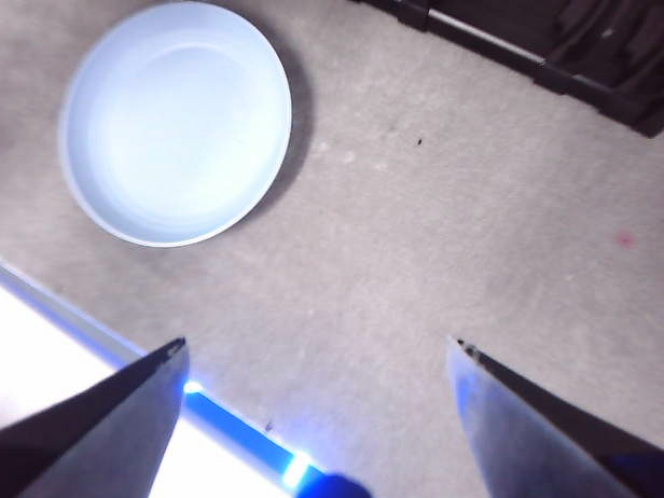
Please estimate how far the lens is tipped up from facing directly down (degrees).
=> 12
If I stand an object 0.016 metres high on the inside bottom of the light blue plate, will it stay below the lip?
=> yes
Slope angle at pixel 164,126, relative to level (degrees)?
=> 2
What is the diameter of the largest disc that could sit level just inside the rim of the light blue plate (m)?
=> 0.183
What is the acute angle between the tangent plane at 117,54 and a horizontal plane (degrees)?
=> 52
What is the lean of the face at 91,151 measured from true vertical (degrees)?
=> 45
